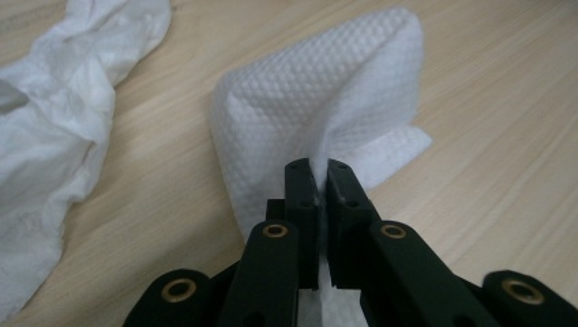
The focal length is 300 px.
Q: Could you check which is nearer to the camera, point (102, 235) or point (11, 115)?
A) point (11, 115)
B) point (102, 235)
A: A)
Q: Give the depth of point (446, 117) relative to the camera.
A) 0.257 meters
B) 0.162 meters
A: B)
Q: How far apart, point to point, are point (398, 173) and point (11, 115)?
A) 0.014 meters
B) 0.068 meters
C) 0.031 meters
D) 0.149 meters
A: D)
